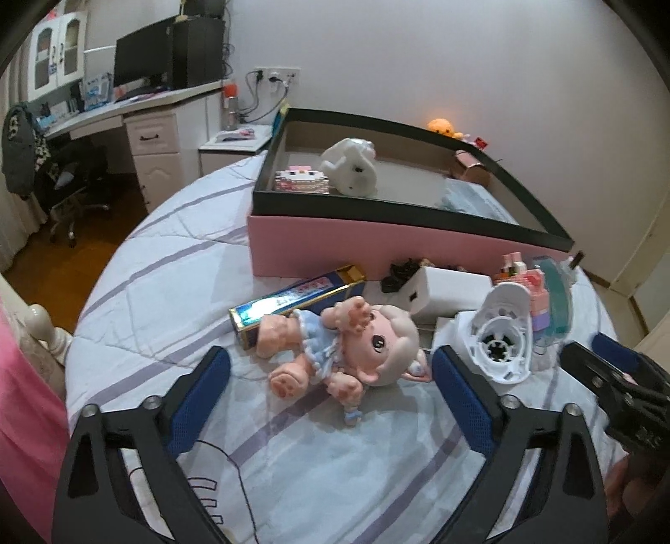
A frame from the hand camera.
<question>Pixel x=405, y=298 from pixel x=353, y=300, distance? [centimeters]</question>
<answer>6.6 centimeters</answer>
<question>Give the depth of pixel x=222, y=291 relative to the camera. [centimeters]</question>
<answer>14.6 centimeters</answer>
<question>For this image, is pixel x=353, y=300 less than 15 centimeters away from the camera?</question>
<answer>yep</answer>
